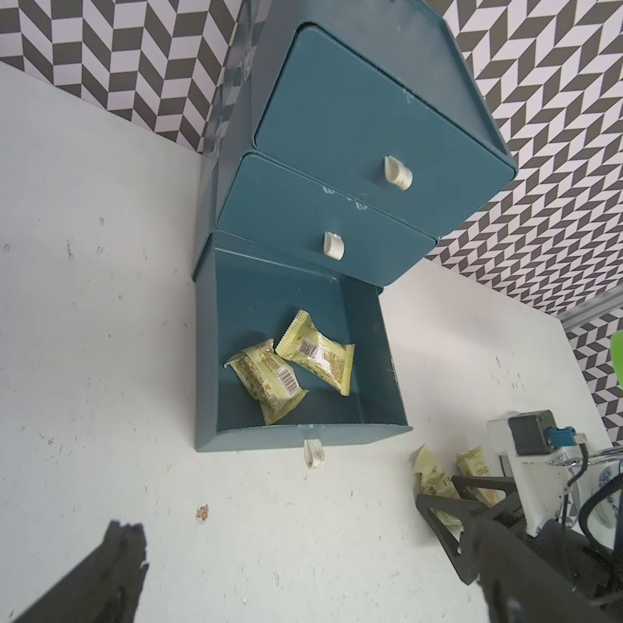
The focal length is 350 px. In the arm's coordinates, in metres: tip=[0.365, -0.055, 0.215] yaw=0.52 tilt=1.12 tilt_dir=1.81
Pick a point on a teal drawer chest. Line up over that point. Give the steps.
Teal drawer chest: at (356, 154)
Where the gripper would land: (143, 552)
Error right in the image: about 0.060 m
Error up in the image: about 0.215 m
Image right, in the arm's axes = (cos(yaw), sin(yaw)) = (cos(0.52), sin(0.52)) = (0.868, 0.497)
Image up, in the arm's axes = (-sin(yaw), cos(yaw)) = (-0.497, 0.868)
Move = error right * image right + error up * image up = 0.060 * (0.868, 0.497) + 0.215 * (-0.497, 0.868) = (-0.055, 0.216) m
Goal = tip + move = (0.365, -0.055) + (-0.055, 0.216) = (0.310, 0.161) m
Distance to move = sqrt((-0.055)^2 + 0.216^2) = 0.223 m
Lined up before moving (within 0.02 m)? 0.223 >= 0.02, so no
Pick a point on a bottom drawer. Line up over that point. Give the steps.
Bottom drawer: at (253, 284)
Where the gripper would land: (143, 552)
Error right in the image: about 0.067 m
Error up in the image: about 0.244 m
Image right, in the arm's axes = (cos(yaw), sin(yaw)) = (cos(0.52), sin(0.52)) = (0.868, 0.497)
Image up, in the arm's axes = (-sin(yaw), cos(yaw)) = (-0.497, 0.868)
Move = error right * image right + error up * image up = 0.067 * (0.868, 0.497) + 0.244 * (-0.497, 0.868) = (-0.063, 0.245) m
Goal = tip + move = (0.365, -0.055) + (-0.063, 0.245) = (0.302, 0.190) m
Distance to move = sqrt((-0.063)^2 + 0.245^2) = 0.253 m
Lined up before moving (within 0.02 m)? 0.253 >= 0.02, so no
